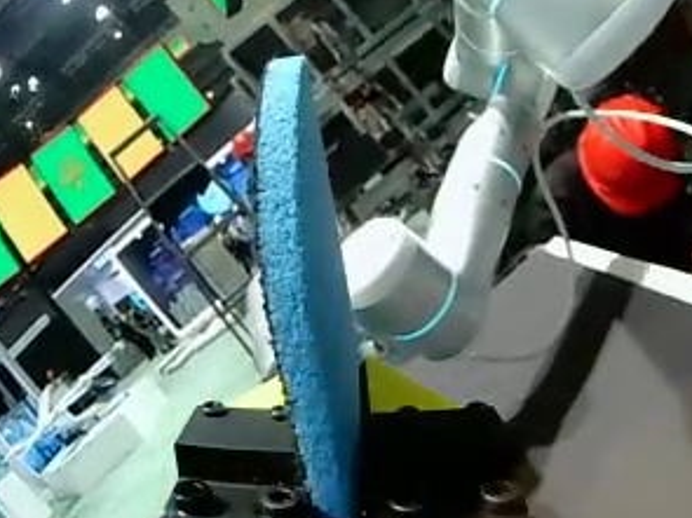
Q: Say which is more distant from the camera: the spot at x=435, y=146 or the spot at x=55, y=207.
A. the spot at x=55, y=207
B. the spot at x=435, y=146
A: A
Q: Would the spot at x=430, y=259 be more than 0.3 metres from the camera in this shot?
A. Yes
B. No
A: A
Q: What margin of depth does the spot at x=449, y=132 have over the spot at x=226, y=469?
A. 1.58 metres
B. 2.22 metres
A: B
